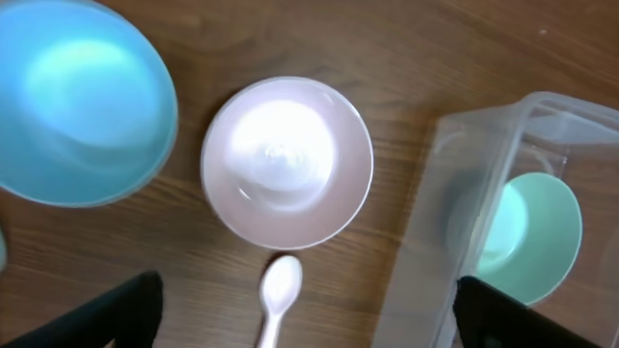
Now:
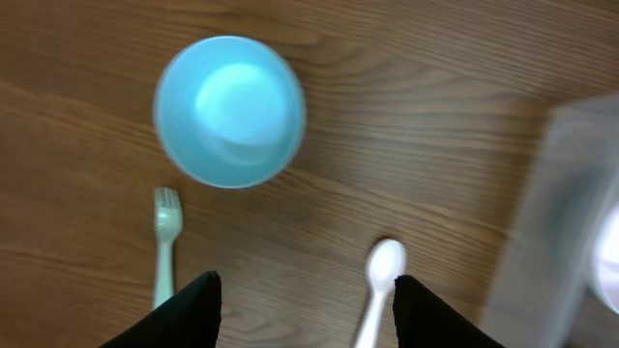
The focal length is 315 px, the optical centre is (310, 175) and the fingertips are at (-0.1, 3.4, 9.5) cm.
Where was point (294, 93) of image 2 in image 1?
[169, 83]
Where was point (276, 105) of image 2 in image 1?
[144, 98]
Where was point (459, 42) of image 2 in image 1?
[356, 45]
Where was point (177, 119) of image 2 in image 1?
out of view
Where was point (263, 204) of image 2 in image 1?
[127, 222]
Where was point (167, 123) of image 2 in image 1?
out of view
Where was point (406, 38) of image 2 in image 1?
[302, 33]
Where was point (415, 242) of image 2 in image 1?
[313, 256]
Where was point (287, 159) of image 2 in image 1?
[160, 164]
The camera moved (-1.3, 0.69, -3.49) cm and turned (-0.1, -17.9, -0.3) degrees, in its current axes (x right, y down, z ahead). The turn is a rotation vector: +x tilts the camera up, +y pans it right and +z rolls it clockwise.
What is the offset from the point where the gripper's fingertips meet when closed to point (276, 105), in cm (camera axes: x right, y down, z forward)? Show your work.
Same point in image 1: (144, 98)
Lens distortion: small
Corrected for the turn = (144, 98) rotated by (0.1, 17.9, 0.3) degrees = (255, 105)
Parallax in x = 255 - 276 = -21 px
Pixels from centre = 255 - 310 = -55 px
Depth = (focal length * move right - pixels from centre * move ahead) / parallax = (315 * (-1.3) - (-55) * (-3.49)) / (-21) = (-409.5 - 191.95) / (-21) = -601.45 / (-21) = 28.6 cm
Right of the camera = (x - centre x) * depth / focal length = (276 - 310) * 28.6 / 315 = -3.1 cm
Down from the camera = (y - centre y) * depth / focal length = (105 - 175) * 28.6 / 315 = -6.4 cm
Offset = (right, down, depth) - fingertips = (-3.1, -6.4, 28.6) - (-0.1, 3.4, 9.5) = (-3.0, -9.8, 19.1) cm
Is that point where the fingertips would close? no
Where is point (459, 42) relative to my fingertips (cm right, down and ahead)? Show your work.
Same point in image 1: (356, 45)
Lens distortion: small, but the shift is too small to rely on once the turn is undone
Depth by eye ≈ 27.5 cm
Right of the camera ≈ 13.2 cm
Down from the camera ≈ -11.8 cm
Offset = (right, down, depth) - fingertips = (13.2, -11.8, 27.5) - (-0.1, 3.4, 9.5) = (13.3, -15.2, 18.0) cm
Is that point where the fingertips would close? no
